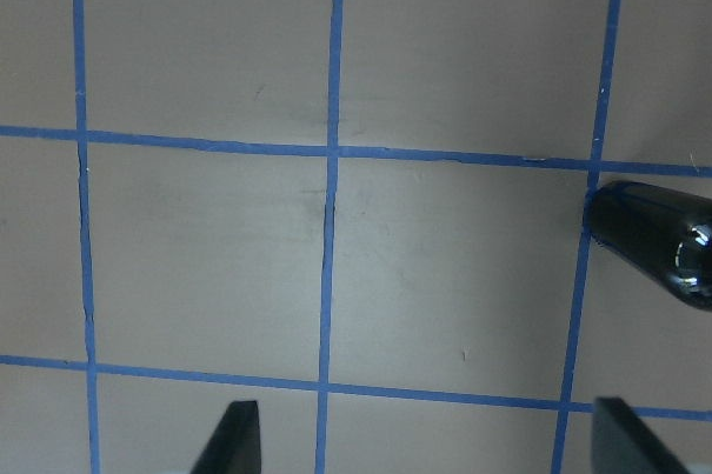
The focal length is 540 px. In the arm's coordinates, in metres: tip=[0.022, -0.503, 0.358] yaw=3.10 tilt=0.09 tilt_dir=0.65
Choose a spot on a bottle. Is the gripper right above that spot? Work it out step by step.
Bottle: pixel (689, 240)
Where the gripper would land: (418, 215)
Offset right in the image: about 0.173 m
Offset up in the image: about 0.010 m, ignoring height (the point only appears below the landing spot because of the viewpoint)
Image right, in the arm's axes = (cos(yaw), sin(yaw)) = (cos(3.10), sin(3.10)) = (-0.999, 0.042)
Image up, in the arm's axes = (-sin(yaw), cos(yaw)) = (-0.042, -0.999)
Move = offset right * image right + offset up * image up = 0.173 * (-0.999, 0.042) + 0.010 * (-0.042, -0.999) = (-0.173, -0.003) m
Target = tip + move = (0.022, -0.503) + (-0.173, -0.003) = (-0.151, -0.506) m
Length of the move = sqrt((-0.173)^2 + (-0.003)^2) = 0.173 m
Lined up (within 0.02 m)? 0.173 >= 0.02, so no
